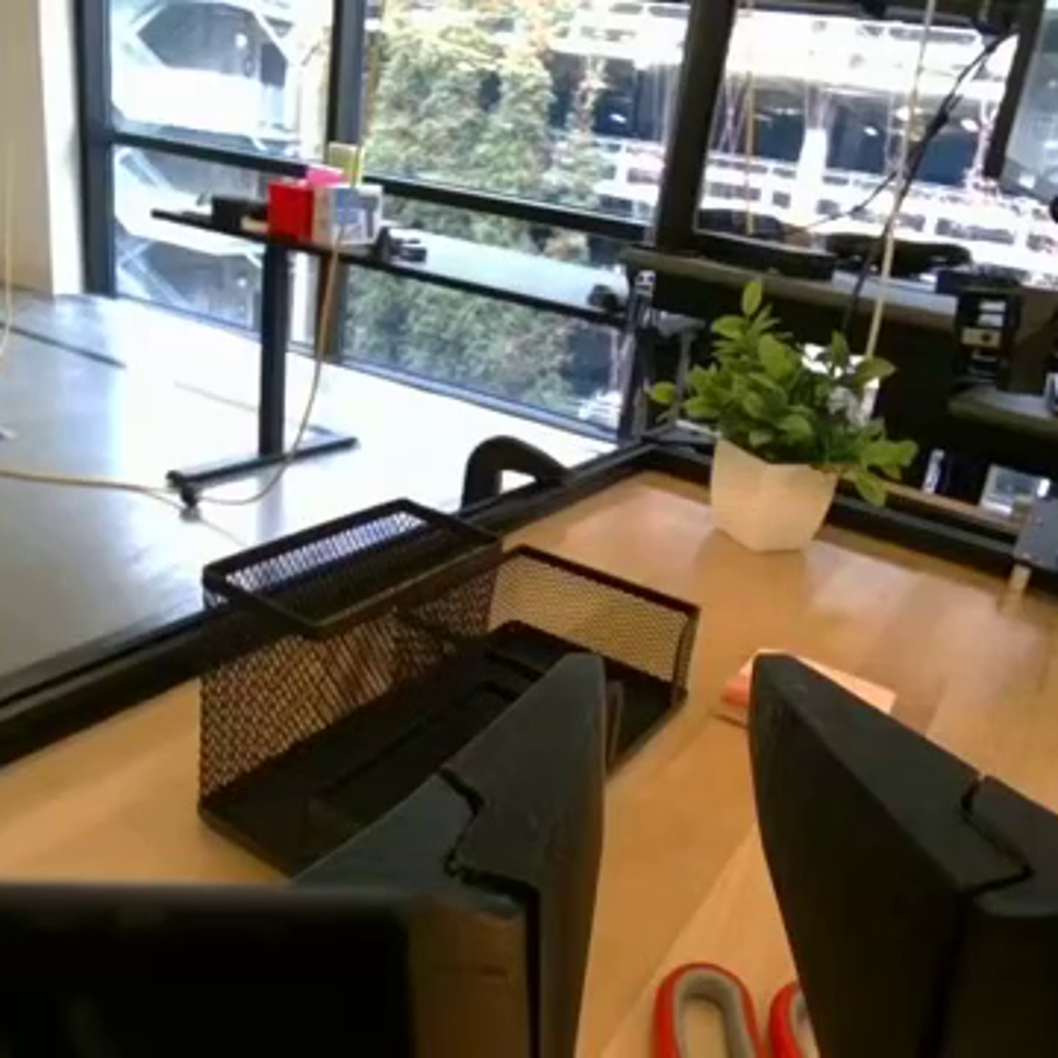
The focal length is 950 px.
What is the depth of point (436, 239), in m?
2.678
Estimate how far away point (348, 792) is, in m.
0.358
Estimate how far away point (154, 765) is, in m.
0.364
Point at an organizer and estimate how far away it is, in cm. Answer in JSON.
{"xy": [401, 627], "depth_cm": 37.4}
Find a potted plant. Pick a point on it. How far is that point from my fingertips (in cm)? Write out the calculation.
Where the fingertips would meet: at (670, 705), depth ≈ 11.0 cm
Potted plant: at (780, 398), depth ≈ 62.1 cm
Forward = object depth - fingertip depth = 62.1 - 11.0 = 51.1 cm
Right of the fingertips ≈ 11.9 cm
Down from the fingertips ≈ -11.1 cm
Distance = √(forward² + right² + down²) = √(51.1² + 11.9² + (-11.1)²) = 53.6 cm
